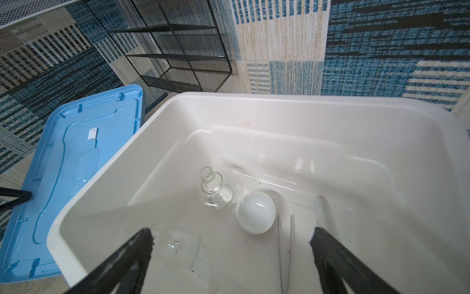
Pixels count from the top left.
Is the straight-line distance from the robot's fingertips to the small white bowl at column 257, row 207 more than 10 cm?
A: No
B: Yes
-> B
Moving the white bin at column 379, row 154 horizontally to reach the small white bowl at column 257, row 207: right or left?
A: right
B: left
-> B
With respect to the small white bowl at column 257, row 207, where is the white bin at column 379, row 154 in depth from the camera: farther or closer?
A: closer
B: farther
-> A
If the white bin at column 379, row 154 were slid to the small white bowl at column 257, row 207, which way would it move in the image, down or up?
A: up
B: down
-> B
